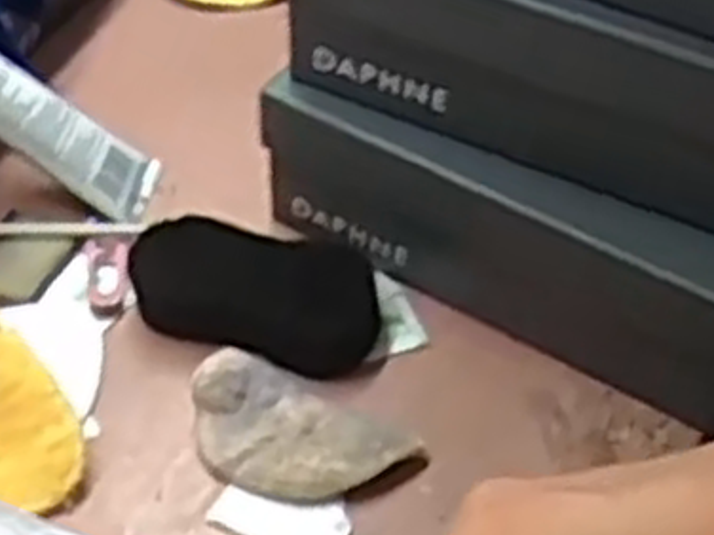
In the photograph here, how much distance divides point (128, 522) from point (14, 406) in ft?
0.252

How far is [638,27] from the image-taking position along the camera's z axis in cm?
59.8

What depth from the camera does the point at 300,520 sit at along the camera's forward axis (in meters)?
0.654

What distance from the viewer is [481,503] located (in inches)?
14.71

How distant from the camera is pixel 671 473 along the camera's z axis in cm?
37.2

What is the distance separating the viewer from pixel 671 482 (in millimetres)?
369

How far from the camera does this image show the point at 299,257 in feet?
2.393

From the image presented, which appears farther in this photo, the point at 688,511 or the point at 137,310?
the point at 137,310

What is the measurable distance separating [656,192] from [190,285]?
23.8cm

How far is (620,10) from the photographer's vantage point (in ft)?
1.976

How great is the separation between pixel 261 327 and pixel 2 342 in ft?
0.412

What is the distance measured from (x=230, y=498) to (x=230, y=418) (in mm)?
39

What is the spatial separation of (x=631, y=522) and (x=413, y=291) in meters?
0.386

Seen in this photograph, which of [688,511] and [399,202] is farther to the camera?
[399,202]

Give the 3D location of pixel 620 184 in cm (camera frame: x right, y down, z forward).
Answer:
(12.4, -3.9, 65.8)

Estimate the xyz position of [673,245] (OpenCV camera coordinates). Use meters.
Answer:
(0.146, -0.010, 0.644)

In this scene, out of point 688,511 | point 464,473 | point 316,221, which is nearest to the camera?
point 688,511

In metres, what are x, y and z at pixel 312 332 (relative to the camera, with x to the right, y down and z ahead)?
(-0.022, 0.033, 0.714)

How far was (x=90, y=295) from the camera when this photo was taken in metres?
0.741

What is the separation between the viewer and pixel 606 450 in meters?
0.681

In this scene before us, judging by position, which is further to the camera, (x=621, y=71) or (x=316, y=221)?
(x=316, y=221)

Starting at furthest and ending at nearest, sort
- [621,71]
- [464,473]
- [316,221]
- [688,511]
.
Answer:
[316,221], [464,473], [621,71], [688,511]

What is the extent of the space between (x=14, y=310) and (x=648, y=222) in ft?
1.049
